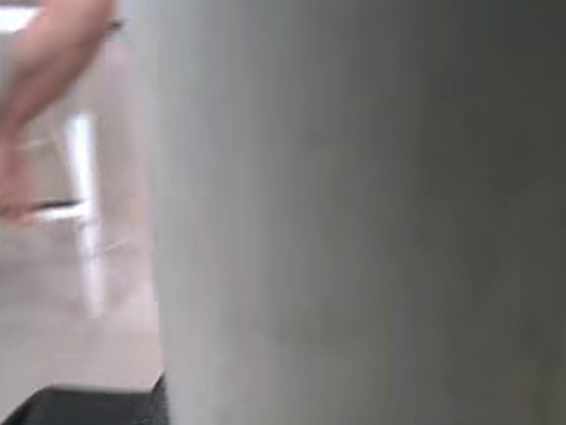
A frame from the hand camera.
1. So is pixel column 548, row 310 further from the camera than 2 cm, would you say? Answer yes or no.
Yes
